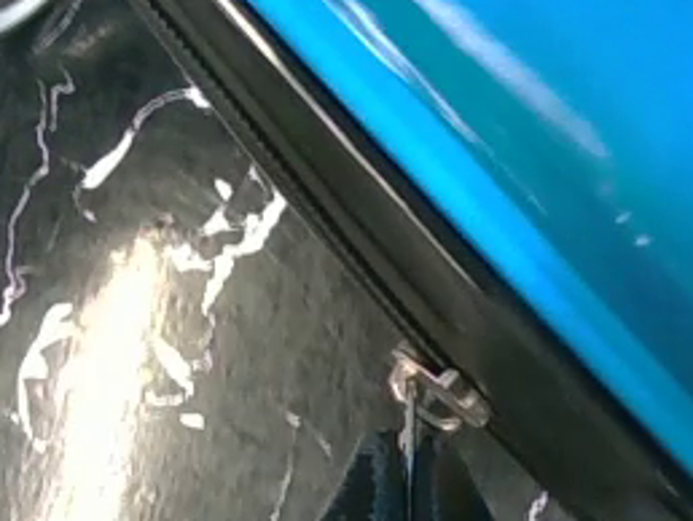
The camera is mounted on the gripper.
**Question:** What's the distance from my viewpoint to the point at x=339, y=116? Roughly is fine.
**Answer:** Around 5 in.

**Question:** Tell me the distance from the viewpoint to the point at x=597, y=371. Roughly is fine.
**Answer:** Around 5 in.

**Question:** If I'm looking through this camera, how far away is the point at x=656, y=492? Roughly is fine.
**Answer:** Around 5 in.

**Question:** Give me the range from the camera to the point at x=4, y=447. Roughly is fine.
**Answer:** Around 11 in.

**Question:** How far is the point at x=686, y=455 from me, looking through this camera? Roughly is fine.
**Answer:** Around 5 in.

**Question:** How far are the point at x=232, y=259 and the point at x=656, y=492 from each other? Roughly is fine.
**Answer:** Around 7 in.

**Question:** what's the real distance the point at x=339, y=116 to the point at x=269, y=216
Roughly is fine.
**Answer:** Around 6 in.

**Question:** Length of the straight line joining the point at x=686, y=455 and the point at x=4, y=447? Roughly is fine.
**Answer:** Around 9 in.

